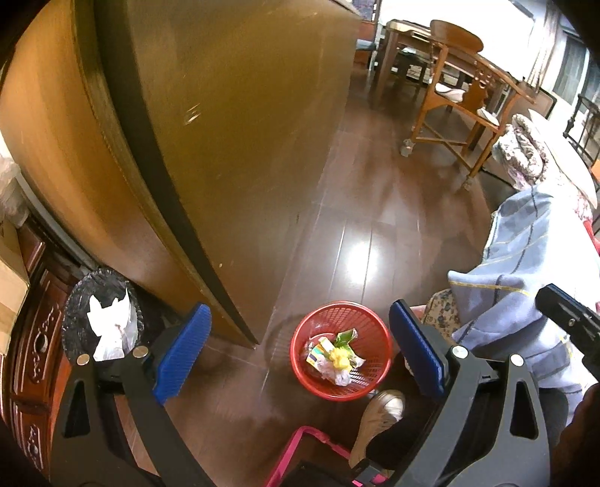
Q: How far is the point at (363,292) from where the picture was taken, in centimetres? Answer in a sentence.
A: In this image, the depth of the point at (363,292) is roughly 67.6 centimetres.
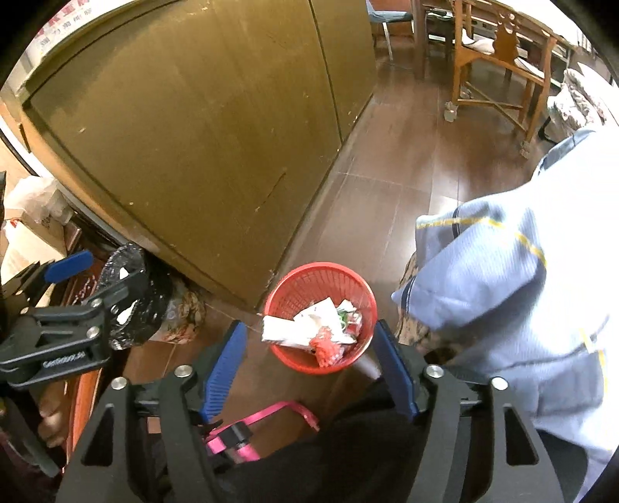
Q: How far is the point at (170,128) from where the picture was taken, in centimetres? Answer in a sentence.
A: In this image, the depth of the point at (170,128) is roughly 22.2 centimetres.
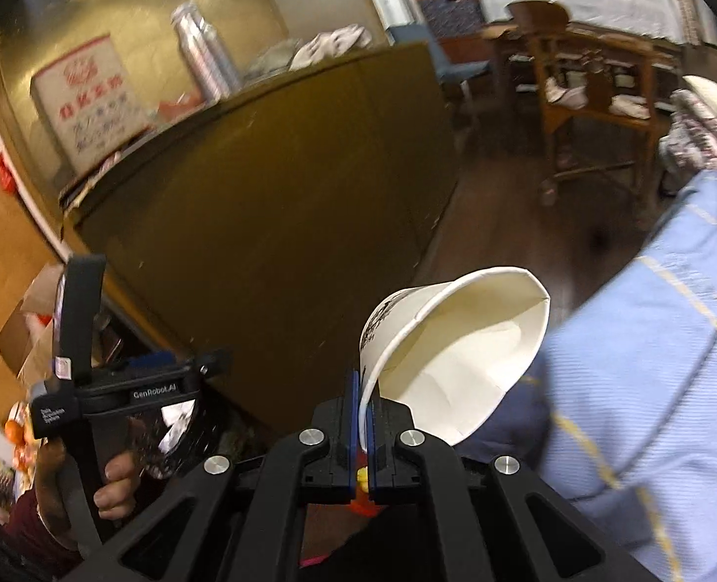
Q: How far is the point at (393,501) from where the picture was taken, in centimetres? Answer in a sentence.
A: In this image, the depth of the point at (393,501) is roughly 6.5 centimetres.
